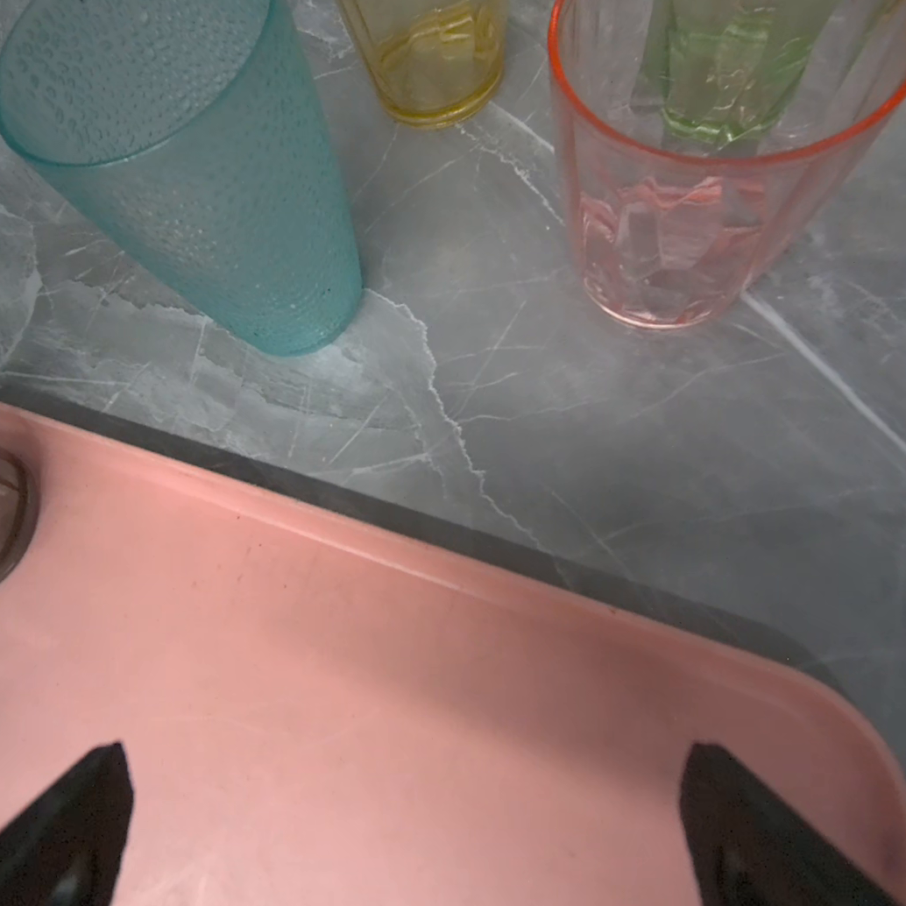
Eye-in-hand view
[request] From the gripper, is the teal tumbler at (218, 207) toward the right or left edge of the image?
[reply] left
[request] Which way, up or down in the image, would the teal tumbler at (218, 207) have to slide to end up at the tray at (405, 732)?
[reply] down
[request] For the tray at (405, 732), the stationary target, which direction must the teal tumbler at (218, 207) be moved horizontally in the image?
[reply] right
